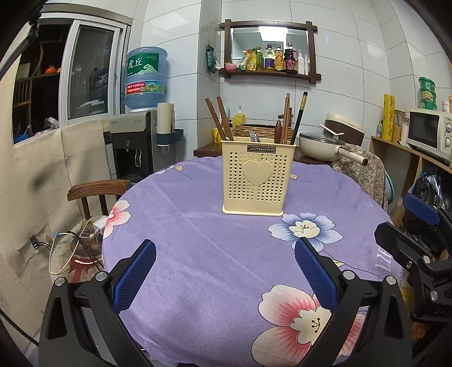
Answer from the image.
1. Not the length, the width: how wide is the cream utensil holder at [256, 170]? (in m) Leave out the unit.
0.131
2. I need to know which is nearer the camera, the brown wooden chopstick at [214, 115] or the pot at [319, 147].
brown wooden chopstick
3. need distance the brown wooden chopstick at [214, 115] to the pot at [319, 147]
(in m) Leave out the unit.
0.708
